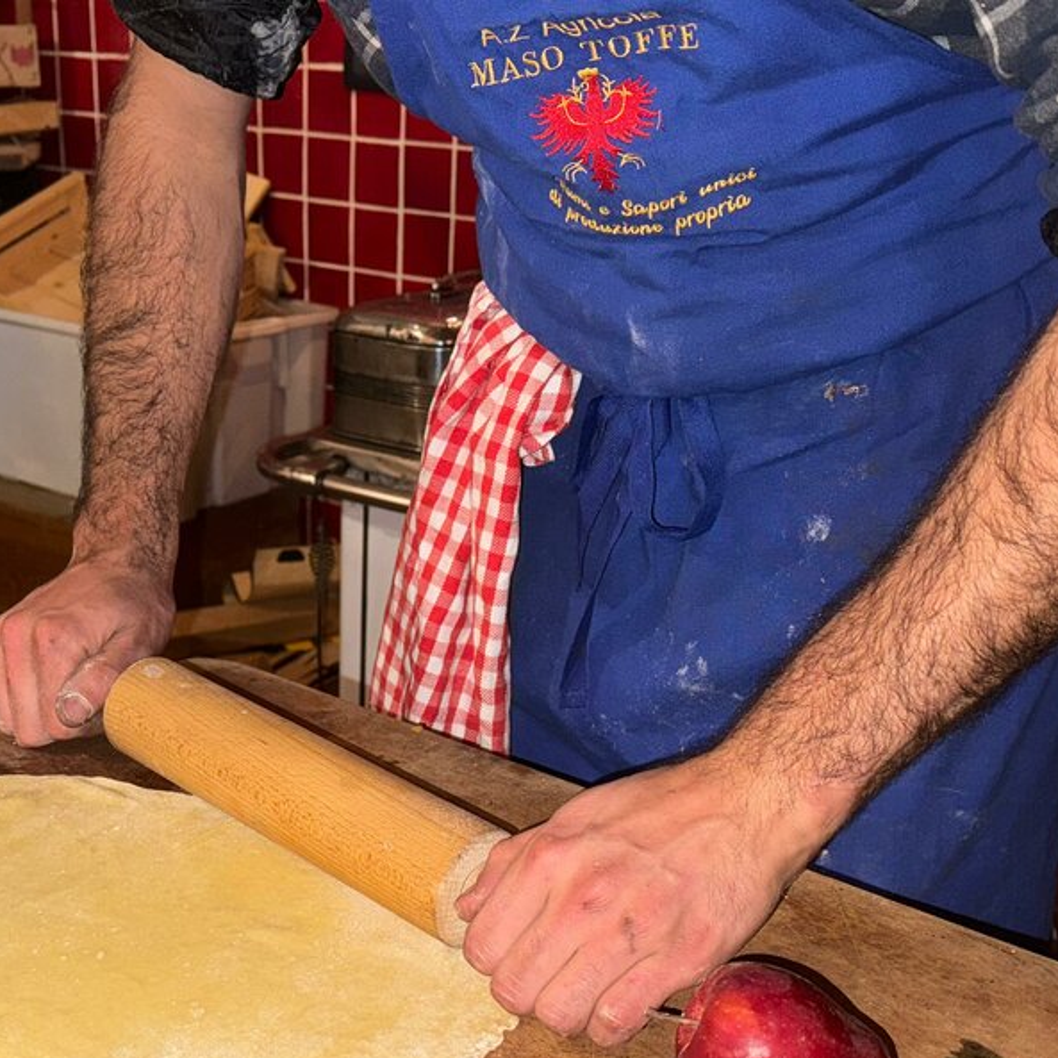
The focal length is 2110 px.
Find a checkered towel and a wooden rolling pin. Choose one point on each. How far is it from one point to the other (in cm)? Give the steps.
Checkered towel: at (470, 530), depth: about 128.2 cm
Wooden rolling pin: at (304, 794), depth: about 103.3 cm
Gap across the image: about 17.1 cm
Depth gap = 128.2 - 103.3 = 24.9 cm
Distance = sqrt(gap across the image^2 + depth gap^2) = sqrt(17.1^2 + 24.9^2) = 30.2 cm
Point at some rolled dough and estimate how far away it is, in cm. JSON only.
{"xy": [122, 976], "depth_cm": 99.3}
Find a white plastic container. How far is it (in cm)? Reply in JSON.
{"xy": [52, 396], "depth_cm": 245.0}
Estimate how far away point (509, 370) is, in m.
1.239
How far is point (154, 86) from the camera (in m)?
1.358
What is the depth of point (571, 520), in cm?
124.4
